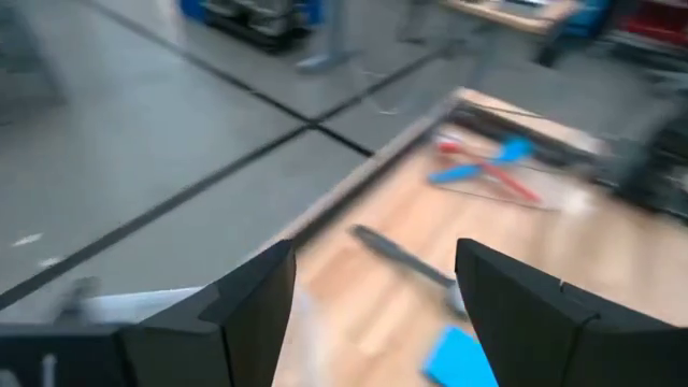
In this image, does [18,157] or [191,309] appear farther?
[18,157]

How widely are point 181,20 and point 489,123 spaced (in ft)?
11.038

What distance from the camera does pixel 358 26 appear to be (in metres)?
3.513

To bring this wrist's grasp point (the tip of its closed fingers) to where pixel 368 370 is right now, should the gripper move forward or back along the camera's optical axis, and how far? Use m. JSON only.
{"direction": "forward", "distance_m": 0.255}

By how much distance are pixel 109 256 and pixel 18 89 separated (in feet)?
5.210

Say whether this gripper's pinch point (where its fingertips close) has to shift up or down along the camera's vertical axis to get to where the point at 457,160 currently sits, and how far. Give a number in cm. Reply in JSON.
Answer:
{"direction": "up", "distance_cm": 8.4}

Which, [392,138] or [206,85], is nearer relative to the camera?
[392,138]

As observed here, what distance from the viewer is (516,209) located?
56.6 centimetres

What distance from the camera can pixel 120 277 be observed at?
132.4 centimetres

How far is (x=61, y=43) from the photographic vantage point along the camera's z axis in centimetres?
261.1

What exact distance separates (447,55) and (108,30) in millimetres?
2959

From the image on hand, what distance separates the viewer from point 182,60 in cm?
263.2

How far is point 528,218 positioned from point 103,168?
193.0 centimetres

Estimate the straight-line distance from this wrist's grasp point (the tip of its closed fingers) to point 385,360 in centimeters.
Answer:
31.0

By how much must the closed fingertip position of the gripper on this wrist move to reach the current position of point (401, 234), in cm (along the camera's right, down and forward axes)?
(6.9, 3.6, 39.5)

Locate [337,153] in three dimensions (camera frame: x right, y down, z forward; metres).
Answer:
(-0.056, -0.250, 2.013)

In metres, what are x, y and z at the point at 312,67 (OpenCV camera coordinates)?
(-0.270, -1.012, 2.717)

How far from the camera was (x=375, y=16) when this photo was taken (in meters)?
3.761

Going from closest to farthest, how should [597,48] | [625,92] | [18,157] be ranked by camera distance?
[18,157] < [625,92] < [597,48]

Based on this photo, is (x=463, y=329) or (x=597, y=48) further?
(x=597, y=48)

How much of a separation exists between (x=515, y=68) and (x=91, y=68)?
343.2 cm

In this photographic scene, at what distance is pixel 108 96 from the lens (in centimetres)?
219.7

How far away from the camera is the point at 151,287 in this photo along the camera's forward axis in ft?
4.288

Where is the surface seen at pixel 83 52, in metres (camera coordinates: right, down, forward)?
(-1.966, -1.078, 2.567)

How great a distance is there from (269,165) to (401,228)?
1.472 meters

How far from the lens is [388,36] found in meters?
3.445

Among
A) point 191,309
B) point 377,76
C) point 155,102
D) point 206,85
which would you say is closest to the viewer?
point 191,309
